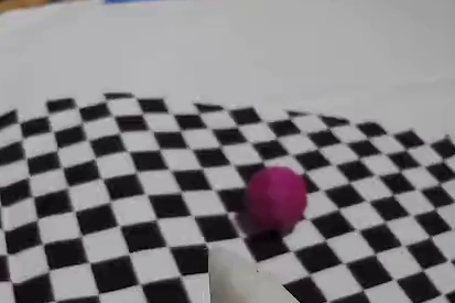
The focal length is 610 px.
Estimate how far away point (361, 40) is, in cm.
51.7
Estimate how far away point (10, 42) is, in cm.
50.7
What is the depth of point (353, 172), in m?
0.355
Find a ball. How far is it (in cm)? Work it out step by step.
Pixel: (275, 195)
Endpoints: (275, 165), (275, 233)
Apparent size = 233 - 165 = 68 px
Actual size ~ 3.4 cm
Distance = focal length * actual size / apparent size = 610 * 3.4 / 68 = 30.5 cm
